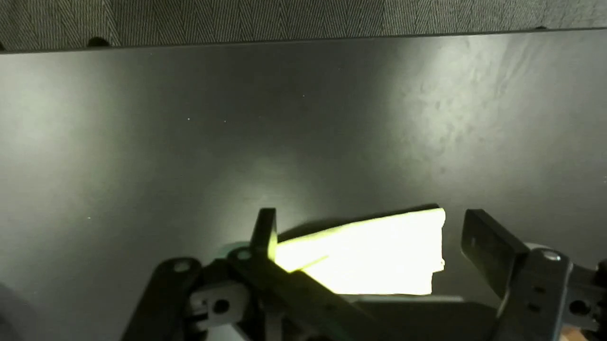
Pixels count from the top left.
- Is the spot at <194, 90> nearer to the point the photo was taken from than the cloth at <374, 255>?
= yes
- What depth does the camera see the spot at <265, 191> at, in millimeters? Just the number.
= 512
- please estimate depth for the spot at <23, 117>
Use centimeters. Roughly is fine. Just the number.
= 42
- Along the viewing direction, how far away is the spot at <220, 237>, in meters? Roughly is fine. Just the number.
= 0.53
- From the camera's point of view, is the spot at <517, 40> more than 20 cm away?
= yes
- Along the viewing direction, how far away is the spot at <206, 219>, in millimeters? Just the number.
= 512
